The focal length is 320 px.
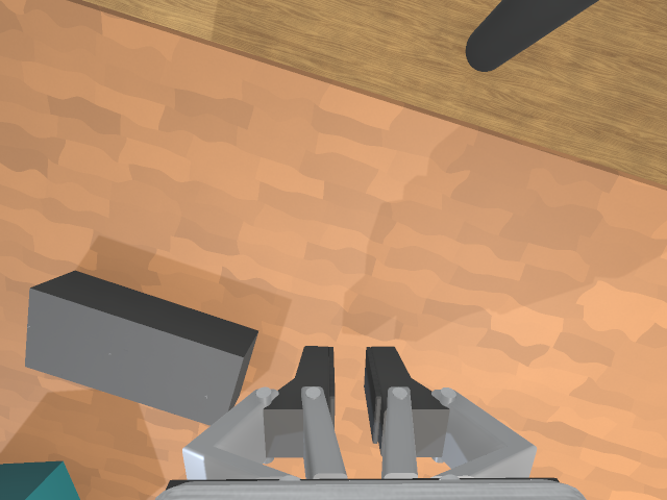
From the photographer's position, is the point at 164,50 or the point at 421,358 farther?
the point at 421,358

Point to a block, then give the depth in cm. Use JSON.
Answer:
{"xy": [137, 346], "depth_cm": 12.7}

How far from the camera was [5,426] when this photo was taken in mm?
171

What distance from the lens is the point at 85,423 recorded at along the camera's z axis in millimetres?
167

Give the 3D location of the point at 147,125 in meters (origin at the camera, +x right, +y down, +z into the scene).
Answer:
(-0.073, -0.049, 0.124)

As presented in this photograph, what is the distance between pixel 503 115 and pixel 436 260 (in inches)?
28.46

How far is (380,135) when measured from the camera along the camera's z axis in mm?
120

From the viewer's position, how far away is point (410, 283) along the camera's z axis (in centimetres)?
13.5

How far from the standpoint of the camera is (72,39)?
11.8cm

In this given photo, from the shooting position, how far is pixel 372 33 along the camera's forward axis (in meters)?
0.67

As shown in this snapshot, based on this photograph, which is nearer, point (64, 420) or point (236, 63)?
point (236, 63)

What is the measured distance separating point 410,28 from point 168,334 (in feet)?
2.52

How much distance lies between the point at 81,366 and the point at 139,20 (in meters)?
0.14

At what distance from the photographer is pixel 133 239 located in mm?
137

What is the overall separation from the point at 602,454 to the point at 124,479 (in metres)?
0.25

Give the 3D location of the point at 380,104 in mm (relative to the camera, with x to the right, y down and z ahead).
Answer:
(18, -54, 117)

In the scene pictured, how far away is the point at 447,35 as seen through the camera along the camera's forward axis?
664mm

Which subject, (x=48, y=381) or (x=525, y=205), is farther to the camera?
(x=48, y=381)
